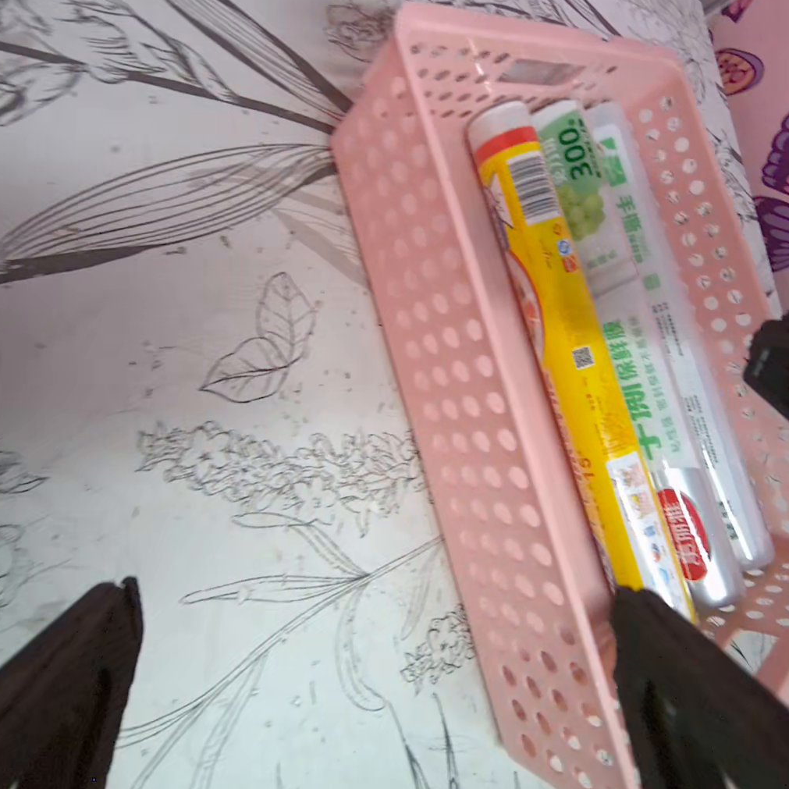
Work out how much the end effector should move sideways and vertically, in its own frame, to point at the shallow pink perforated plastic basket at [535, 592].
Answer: Right 64 mm; down 100 mm.
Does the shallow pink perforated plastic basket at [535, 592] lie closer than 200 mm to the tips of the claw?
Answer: Yes.
